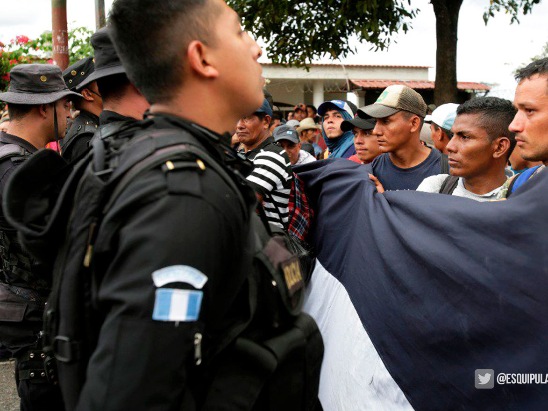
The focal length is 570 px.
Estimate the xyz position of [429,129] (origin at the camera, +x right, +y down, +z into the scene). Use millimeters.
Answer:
(1637, -806, 5938)

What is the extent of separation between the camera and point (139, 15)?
4.70 ft

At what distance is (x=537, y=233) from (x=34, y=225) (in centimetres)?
153

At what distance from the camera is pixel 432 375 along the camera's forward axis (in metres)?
2.25

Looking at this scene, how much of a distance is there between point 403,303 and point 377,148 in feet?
7.11

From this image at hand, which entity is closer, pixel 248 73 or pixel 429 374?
pixel 248 73

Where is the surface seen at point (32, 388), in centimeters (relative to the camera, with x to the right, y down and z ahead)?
(-109, 83, 257)

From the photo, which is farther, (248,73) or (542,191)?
(542,191)

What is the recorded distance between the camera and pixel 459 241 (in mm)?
2168

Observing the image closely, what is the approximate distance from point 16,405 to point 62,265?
375 centimetres

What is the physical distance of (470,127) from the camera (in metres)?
3.17

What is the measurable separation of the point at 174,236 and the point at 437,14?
11648 mm

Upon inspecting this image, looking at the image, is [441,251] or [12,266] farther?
[12,266]

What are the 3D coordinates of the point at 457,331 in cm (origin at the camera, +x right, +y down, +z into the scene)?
(70, 48, 213)

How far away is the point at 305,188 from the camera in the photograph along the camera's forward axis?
3198 millimetres

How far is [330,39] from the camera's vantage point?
1230 cm

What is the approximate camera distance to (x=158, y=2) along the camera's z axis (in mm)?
1422

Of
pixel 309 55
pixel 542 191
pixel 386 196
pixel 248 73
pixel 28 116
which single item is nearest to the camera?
pixel 248 73

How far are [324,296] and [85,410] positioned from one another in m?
1.86

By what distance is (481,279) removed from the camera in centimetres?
204

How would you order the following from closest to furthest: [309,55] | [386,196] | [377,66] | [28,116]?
1. [386,196]
2. [28,116]
3. [309,55]
4. [377,66]

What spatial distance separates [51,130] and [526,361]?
283 centimetres

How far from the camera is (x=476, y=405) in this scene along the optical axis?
2076 mm
